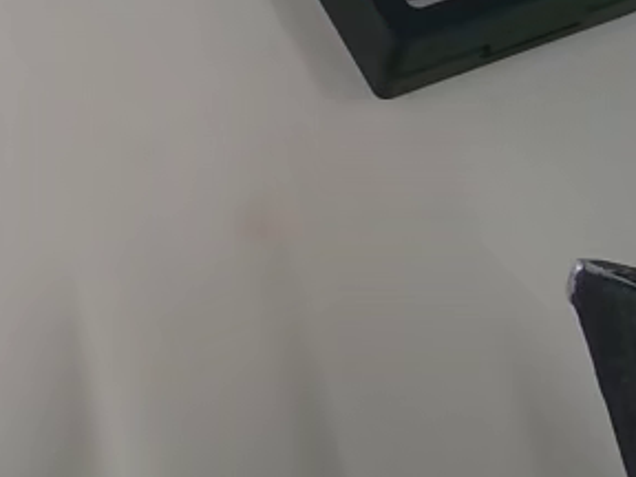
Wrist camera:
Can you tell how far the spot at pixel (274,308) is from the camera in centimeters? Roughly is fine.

16 cm

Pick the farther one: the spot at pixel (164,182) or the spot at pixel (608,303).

the spot at pixel (164,182)

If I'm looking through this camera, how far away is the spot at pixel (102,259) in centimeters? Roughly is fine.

16 cm

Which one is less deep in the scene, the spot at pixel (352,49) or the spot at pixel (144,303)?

the spot at pixel (144,303)

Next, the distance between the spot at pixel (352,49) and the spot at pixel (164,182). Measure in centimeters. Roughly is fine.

5 cm

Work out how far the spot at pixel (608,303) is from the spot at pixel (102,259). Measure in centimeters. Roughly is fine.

9 cm

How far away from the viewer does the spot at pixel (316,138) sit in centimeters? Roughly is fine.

17 cm

